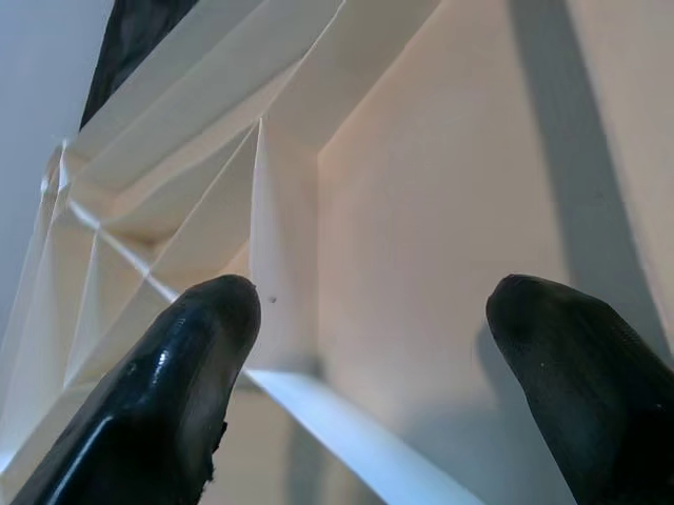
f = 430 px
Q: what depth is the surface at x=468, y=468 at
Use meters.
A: 0.107
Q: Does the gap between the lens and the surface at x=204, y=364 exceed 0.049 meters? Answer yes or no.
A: Yes
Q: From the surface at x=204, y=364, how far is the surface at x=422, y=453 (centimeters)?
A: 7.6
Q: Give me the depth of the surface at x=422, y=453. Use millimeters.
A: 119
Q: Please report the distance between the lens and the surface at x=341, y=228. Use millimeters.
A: 166
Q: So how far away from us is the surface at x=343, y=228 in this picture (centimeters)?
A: 16.6
